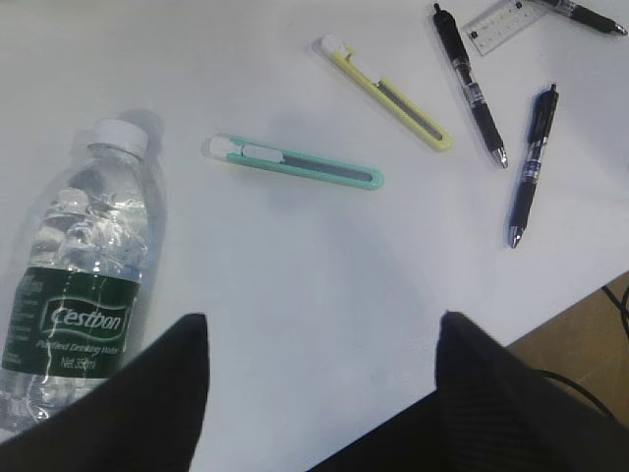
Does the end effector need a leftward or rightward shift to align with the bottle near x=80, y=285?
Answer: Left
Please estimate how far the bottle near x=80, y=285 lies ahead of the gripper tips along its pointing axis. A rough figure will do.
Answer: Around 0.13 meters
